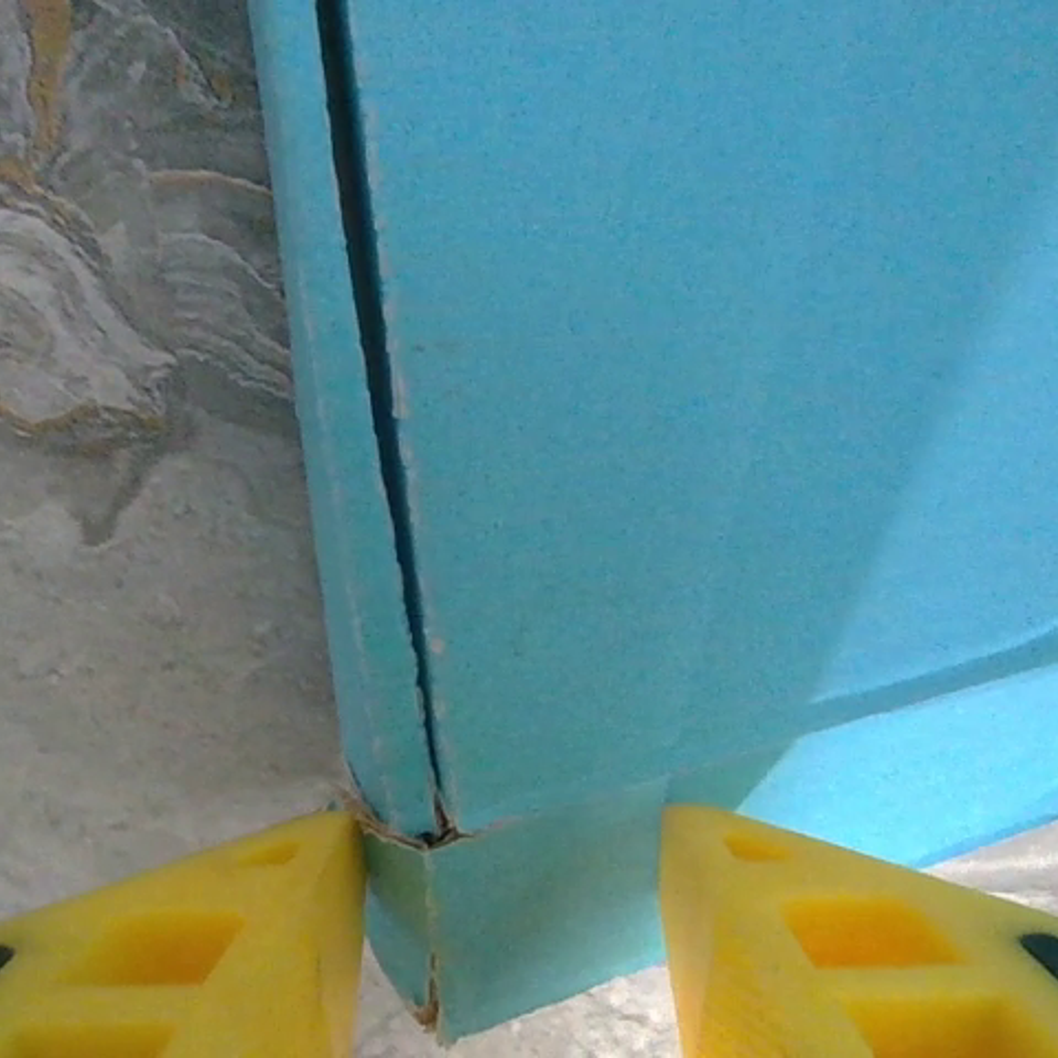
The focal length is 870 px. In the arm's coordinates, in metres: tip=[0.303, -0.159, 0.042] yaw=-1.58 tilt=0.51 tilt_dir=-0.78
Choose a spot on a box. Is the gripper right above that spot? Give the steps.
Box: at (706, 397)
Going straight down, the gripper lands at: (505, 852)
Offset right in the image: about 0.022 m
Offset up in the image: about 0.049 m
Image right, in the arm's axes = (cos(yaw), sin(yaw)) = (cos(-1.58), sin(-1.58)) = (-0.009, -1.000)
Image up, in the arm's axes = (-sin(yaw), cos(yaw)) = (1.000, -0.009)
Move = offset right * image right + offset up * image up = 0.022 * (-0.009, -1.000) + 0.049 * (1.000, -0.009) = (0.049, -0.022) m
Goal = tip + move = (0.303, -0.159) + (0.049, -0.022) = (0.352, -0.181) m
Distance to move = sqrt(0.049^2 + (-0.022)^2) = 0.054 m
Lined up (within 0.02 m)? 0.054 >= 0.02, so no
